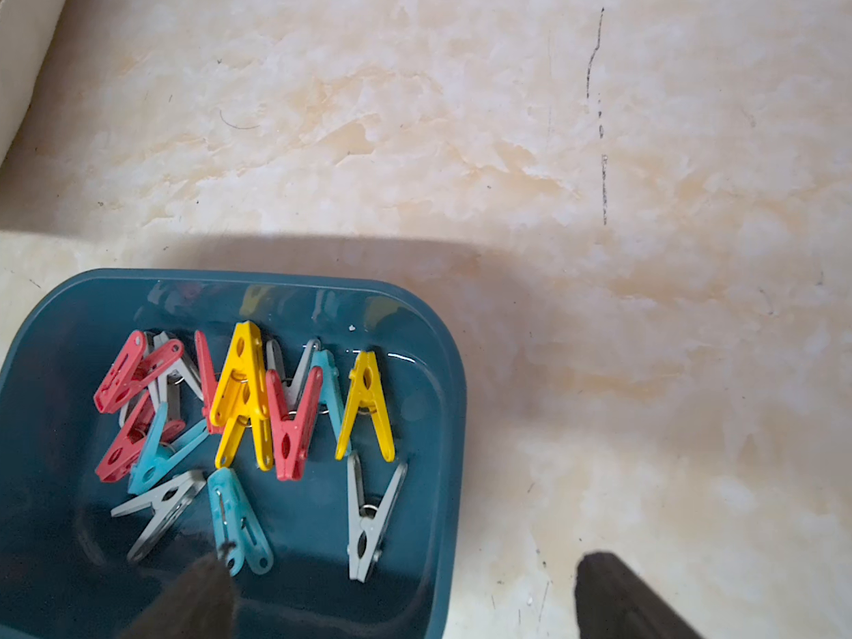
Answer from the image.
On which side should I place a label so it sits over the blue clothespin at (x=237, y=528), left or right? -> left
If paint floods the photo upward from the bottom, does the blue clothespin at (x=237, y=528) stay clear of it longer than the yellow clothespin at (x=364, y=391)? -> no
